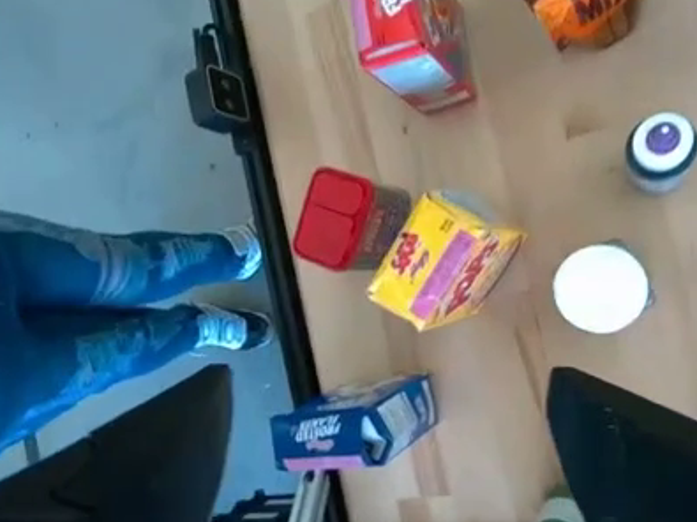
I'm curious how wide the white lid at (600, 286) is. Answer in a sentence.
From the image, the width of the white lid at (600, 286) is estimated at 1.7 inches.

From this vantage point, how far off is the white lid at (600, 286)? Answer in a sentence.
The distance from the camera to the white lid at (600, 286) comes out to 11.5 inches.

